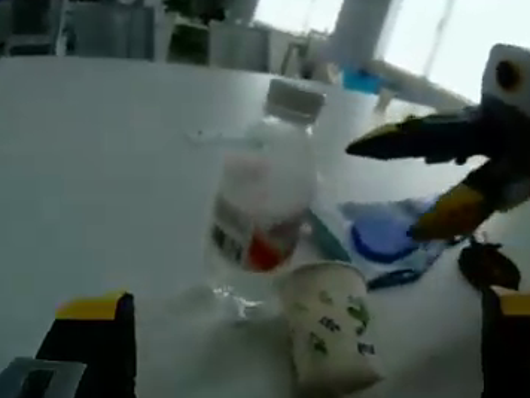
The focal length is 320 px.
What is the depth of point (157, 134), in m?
0.466
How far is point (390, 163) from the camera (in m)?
0.685
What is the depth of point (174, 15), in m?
3.144
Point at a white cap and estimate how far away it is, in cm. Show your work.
Pixel: (291, 102)
Edge pixels: (268, 94), (319, 111)
Apparent size = √((319 − 268)² + (111 − 94)²) = 54 px
Physical size ≈ 3.0 cm
Distance = focal length × physical size ÷ apparent size = 320 × 3.0 ÷ 54 = 17.8 cm
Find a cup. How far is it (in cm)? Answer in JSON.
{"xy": [326, 310], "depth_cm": 18.2}
